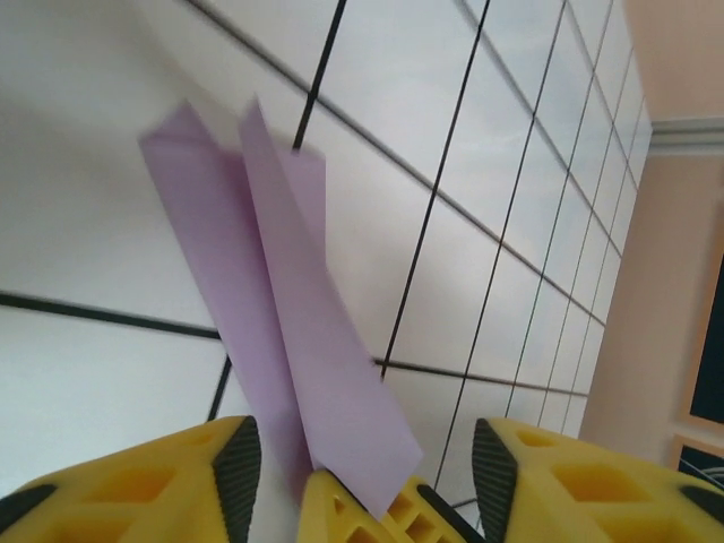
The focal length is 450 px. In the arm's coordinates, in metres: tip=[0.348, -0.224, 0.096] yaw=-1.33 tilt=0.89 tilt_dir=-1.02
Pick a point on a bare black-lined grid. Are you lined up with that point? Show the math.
Bare black-lined grid: at (212, 16)
Spot straight below the gripper: (166, 340)
Gap right in the picture ≈ 0.024 m
Gap up in the picture ≈ 0.103 m
Picture right, in the arm's axes = (cos(yaw), sin(yaw)) = (cos(-1.33), sin(-1.33)) = (0.238, -0.971)
Picture up, in the arm's axes = (-sin(yaw), cos(yaw)) = (0.971, 0.238)
Move = gap right × picture right + gap up × picture up = 0.024 × (0.238, -0.971) + 0.103 × (0.971, 0.238) = (0.106, 0.001) m
New position = tip + move = (0.348, -0.224) + (0.106, 0.001) = (0.454, -0.223) m
Distance to move = √(0.106² + 0.001²) = 0.106 m
Lined up (within 0.02 m)? 0.106 ≥ 0.02, so no
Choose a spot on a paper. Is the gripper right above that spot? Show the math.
Paper: at (247, 215)
Spot straight below the gripper: (166, 340)
Gap right in the picture ≈ 0.034 m
Gap up in the picture ≈ 0.038 m
Picture right, in the arm's axes = (cos(yaw), sin(yaw)) = (cos(-1.33), sin(-1.33)) = (0.238, -0.971)
Picture up, in the arm's axes = (-sin(yaw), cos(yaw)) = (0.971, 0.238)
Move = gap right × picture right + gap up × picture up = 0.034 × (0.238, -0.971) + 0.038 × (0.971, 0.238) = (0.045, -0.024) m
New position = tip + move = (0.348, -0.224) + (0.045, -0.024) = (0.393, -0.248) m
Distance to move = √(0.045² + (-0.024)²) = 0.051 m
Lined up (within 0.02 m)? 0.051 ≥ 0.02, so no
